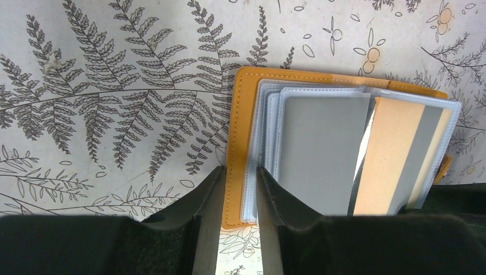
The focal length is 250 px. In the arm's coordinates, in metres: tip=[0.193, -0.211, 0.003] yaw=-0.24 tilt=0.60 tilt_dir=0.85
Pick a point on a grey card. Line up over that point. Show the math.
Grey card: at (322, 131)
Spot straight below the gripper: (240, 170)
Error right in the picture ≈ 0.049 m
Error up in the picture ≈ 0.024 m
Picture right, in the arm's axes = (cos(yaw), sin(yaw)) = (cos(-0.24), sin(-0.24)) = (0.971, -0.238)
Picture up, in the arm's axes = (-sin(yaw), cos(yaw)) = (0.238, 0.971)
Move = error right × picture right + error up × picture up = 0.049 × (0.971, -0.238) + 0.024 × (0.238, 0.971) = (0.053, 0.012) m
Target = tip + move = (0.193, -0.211) + (0.053, 0.012) = (0.246, -0.199) m
Distance to move = √(0.053² + 0.012²) = 0.054 m
Lined up already (within 0.02 m)? 0.054 ≥ 0.02, so no
